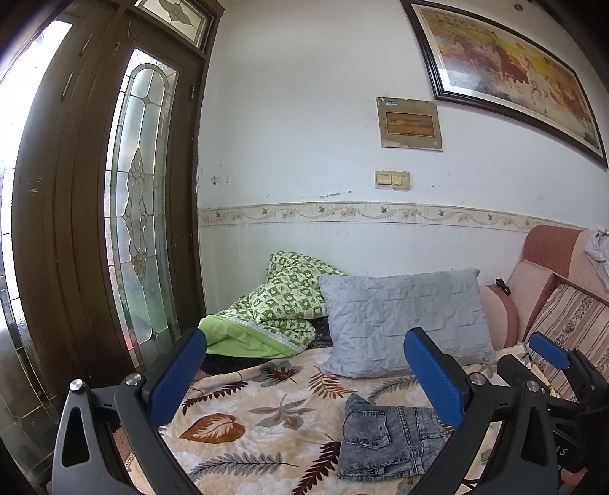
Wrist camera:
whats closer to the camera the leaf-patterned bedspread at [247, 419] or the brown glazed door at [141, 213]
The leaf-patterned bedspread
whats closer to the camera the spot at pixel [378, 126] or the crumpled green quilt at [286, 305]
The crumpled green quilt at [286, 305]
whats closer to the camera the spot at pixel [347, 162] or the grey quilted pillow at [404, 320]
The grey quilted pillow at [404, 320]
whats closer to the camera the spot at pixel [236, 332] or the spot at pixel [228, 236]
The spot at pixel [236, 332]
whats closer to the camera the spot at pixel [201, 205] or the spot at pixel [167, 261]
The spot at pixel [167, 261]
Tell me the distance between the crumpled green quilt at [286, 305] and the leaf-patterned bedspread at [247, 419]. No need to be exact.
0.43 m
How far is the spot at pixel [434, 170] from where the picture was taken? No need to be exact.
0.96 m
